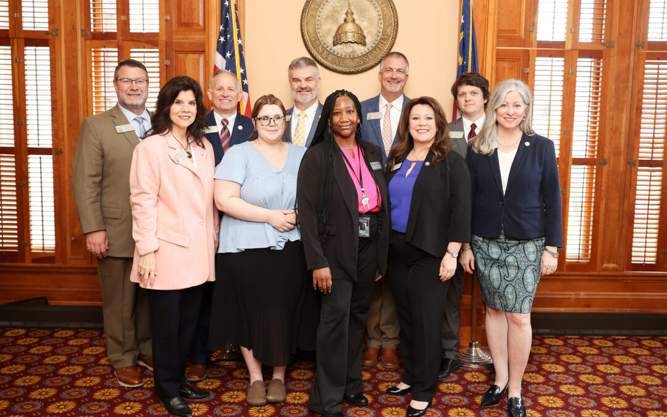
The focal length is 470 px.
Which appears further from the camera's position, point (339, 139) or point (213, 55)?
point (213, 55)

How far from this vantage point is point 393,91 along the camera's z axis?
11.5 feet

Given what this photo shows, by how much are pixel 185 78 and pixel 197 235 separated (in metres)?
0.87

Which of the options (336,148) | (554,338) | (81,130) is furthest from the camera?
(554,338)

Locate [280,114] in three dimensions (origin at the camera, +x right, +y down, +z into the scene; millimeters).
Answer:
(-298, -523, 2643)

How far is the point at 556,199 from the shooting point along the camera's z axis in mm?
2543

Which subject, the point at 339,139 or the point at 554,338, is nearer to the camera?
the point at 339,139

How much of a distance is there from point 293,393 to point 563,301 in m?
2.71

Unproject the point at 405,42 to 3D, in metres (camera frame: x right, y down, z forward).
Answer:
(0.62, -1.43, 4.09)

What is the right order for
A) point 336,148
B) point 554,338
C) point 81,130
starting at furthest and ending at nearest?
point 554,338 > point 81,130 > point 336,148

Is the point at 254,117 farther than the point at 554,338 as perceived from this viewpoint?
No

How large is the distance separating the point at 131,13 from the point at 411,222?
314 centimetres

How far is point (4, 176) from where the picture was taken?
4.20 meters

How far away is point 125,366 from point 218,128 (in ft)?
5.40

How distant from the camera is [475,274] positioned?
3459mm

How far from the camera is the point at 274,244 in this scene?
8.52 ft

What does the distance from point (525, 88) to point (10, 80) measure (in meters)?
4.20

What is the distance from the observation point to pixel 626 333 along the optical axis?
395cm

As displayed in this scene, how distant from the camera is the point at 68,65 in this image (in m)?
4.08

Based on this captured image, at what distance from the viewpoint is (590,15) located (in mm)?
4082

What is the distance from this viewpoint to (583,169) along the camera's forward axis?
13.8 ft

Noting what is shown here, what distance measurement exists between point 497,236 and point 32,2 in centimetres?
424

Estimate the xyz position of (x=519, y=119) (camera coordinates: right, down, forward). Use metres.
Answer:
(1.01, -0.49, 2.59)
